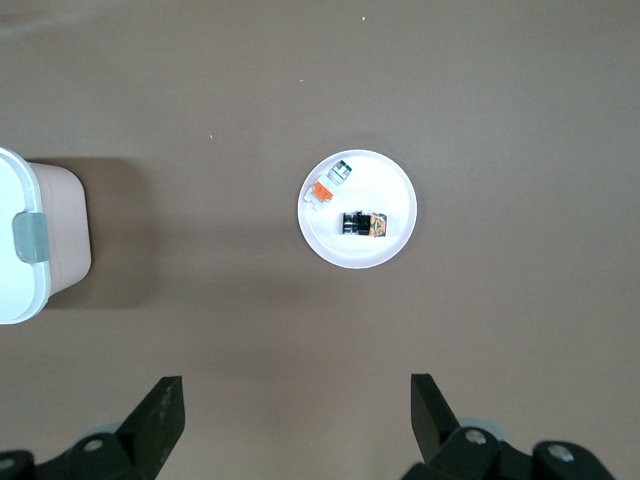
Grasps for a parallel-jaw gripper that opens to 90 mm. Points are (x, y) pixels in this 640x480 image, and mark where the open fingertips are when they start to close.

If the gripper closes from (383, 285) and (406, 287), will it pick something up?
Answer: No

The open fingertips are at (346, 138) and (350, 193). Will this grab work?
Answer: Yes

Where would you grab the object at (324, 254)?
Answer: [[333, 148], [337, 203]]

